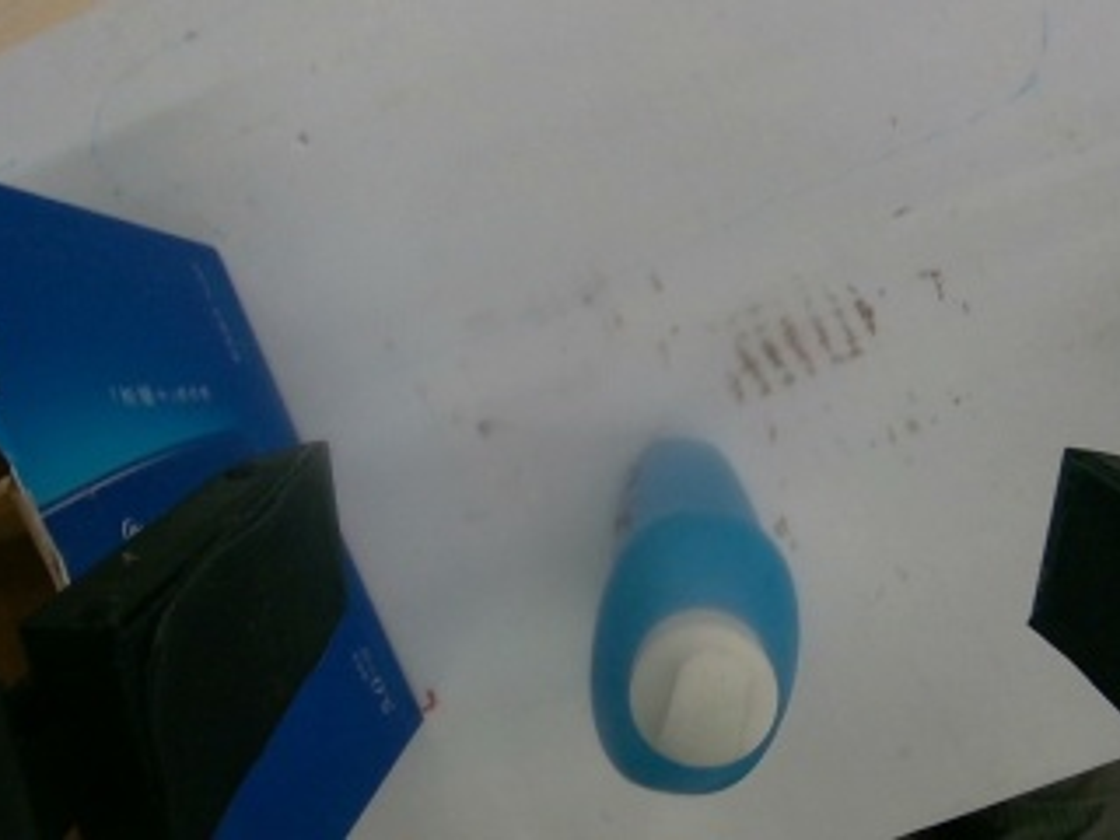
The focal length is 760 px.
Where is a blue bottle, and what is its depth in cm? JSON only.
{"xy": [698, 614], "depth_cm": 17.5}
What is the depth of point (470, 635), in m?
0.36
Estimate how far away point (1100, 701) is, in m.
0.35
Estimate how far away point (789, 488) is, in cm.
34.9
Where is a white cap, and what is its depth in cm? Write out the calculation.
Pixel: (705, 684)
Endpoints: (705, 610), (705, 764)
Size in pixels = 764 - 610 = 154 px
Actual size ≈ 3.3 cm
Depth = focal length × actual size / size in pixels = 760 × 3.3 / 154 = 16.3 cm
